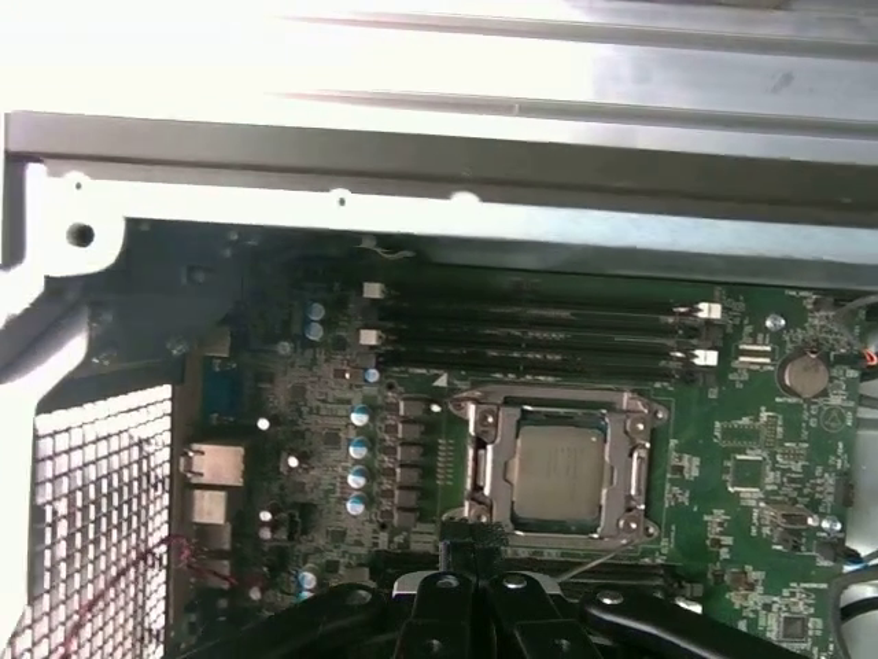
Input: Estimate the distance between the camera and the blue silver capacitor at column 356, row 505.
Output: Around 25.0 cm
